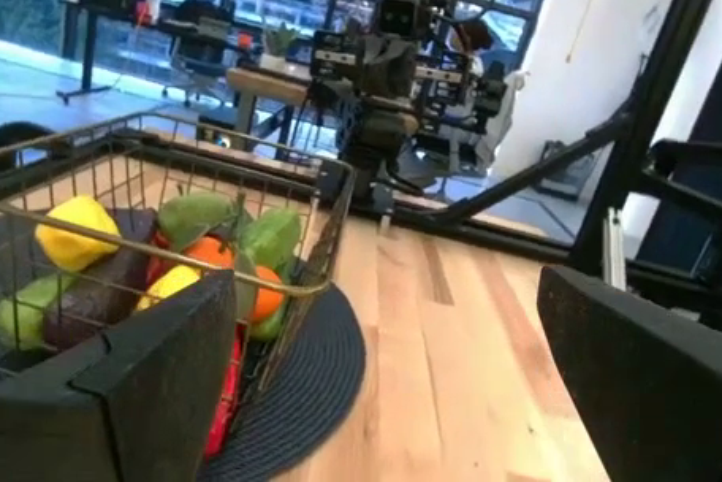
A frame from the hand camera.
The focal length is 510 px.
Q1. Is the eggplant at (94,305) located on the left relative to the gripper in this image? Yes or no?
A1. Yes

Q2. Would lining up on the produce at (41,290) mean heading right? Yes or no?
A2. No

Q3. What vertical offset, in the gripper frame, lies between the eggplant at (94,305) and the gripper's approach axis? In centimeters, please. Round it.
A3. 11 cm down

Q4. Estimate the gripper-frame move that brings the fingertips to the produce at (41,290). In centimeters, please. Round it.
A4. 21 cm left, then 11 cm down, then 19 cm forward

